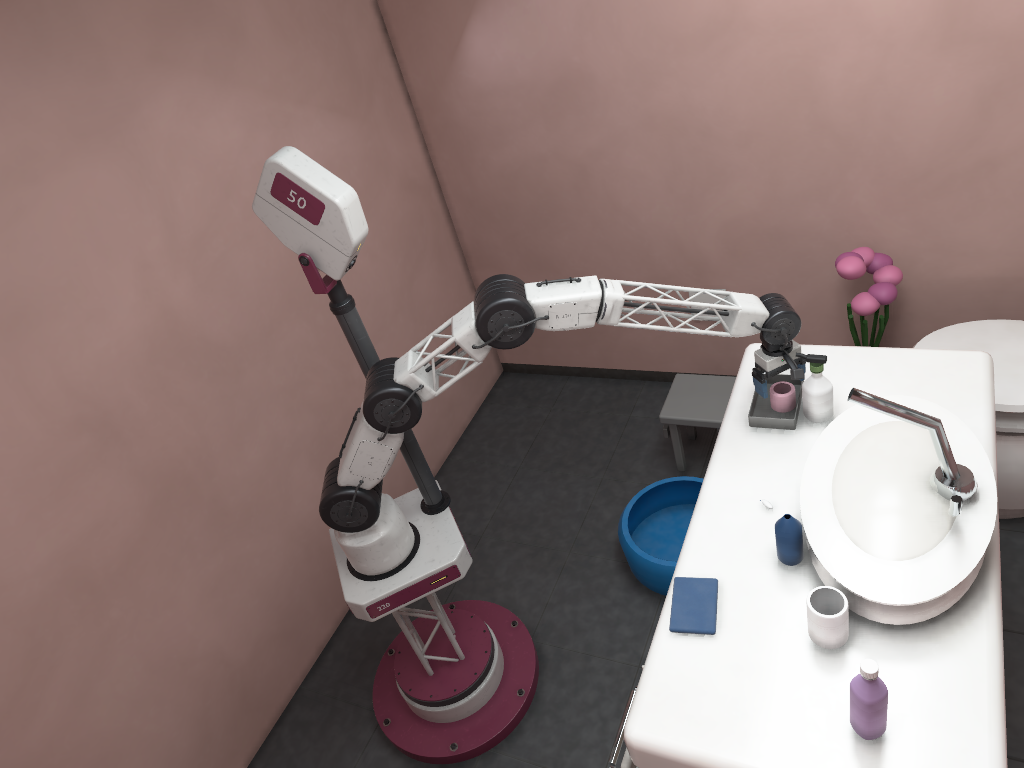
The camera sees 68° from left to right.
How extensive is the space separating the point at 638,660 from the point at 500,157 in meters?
1.930

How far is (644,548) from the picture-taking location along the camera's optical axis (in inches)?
107.90

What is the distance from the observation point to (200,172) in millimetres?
2184

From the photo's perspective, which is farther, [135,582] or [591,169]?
[591,169]

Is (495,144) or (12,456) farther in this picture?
(495,144)

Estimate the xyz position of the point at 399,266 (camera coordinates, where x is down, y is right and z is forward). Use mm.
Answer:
(-468, -448, 3036)

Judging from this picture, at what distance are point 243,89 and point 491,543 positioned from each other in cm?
180.2

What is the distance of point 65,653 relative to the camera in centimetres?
191.8

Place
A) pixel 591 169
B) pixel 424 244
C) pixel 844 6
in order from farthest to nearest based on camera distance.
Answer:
1. pixel 424 244
2. pixel 591 169
3. pixel 844 6

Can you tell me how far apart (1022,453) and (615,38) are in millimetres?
1819

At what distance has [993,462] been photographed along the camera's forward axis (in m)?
1.627

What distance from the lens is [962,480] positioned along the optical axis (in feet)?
4.680

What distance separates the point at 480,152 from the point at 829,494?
2.045 m

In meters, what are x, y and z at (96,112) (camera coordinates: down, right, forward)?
(-0.678, -1.038, 1.903)

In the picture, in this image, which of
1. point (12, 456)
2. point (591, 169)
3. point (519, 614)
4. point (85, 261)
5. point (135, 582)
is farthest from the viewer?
point (591, 169)

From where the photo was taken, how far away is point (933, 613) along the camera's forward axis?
1363 millimetres

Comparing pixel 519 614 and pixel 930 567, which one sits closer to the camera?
pixel 930 567

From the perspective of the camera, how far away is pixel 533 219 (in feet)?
10.351

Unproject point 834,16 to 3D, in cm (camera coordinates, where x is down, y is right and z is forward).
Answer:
(-108.4, 95.2, 224.8)

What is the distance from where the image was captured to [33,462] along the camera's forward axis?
1819mm

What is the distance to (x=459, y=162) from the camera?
122.81 inches

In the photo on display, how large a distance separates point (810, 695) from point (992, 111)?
185.3 centimetres

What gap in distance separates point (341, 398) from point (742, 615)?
172.3 centimetres
